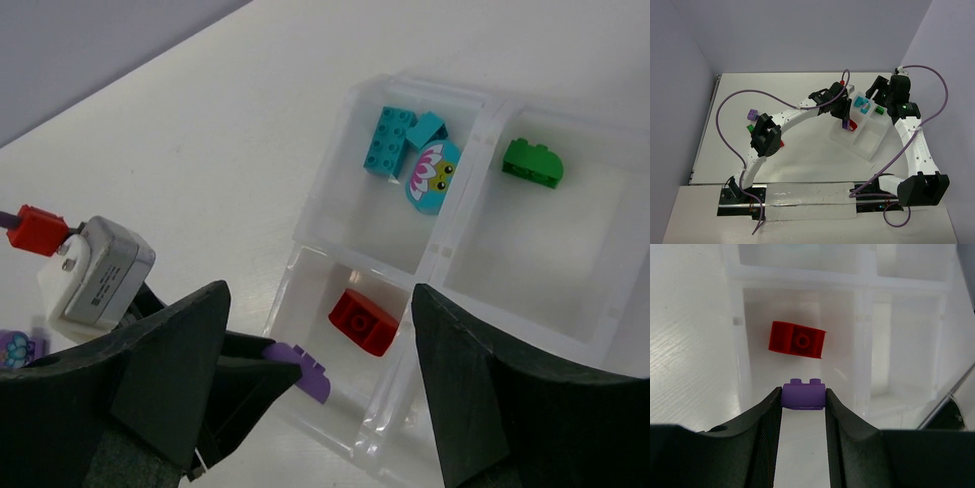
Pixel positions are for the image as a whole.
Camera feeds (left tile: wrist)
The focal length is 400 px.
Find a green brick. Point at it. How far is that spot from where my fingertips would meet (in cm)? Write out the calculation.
Where the fingertips would meet: pixel (319, 291), depth ≈ 14.9 cm
Green brick: pixel (533, 162), depth ≈ 31.8 cm
Forward = object depth − fingertip depth = 31.8 − 14.9 = 16.9 cm
Right of the fingertips ≈ 16.6 cm
Down from the fingertips ≈ -8.2 cm
Straight-line distance = √(forward² + right² + down²) = √(16.9² + 16.6² + (-8.2)²) = 25.1 cm
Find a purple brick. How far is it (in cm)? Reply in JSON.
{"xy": [314, 383], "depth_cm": 30.2}
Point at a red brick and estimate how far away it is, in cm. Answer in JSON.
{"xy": [363, 321], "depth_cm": 35.7}
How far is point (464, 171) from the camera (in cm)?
29.6
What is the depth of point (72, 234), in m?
0.189
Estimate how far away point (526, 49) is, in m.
0.356
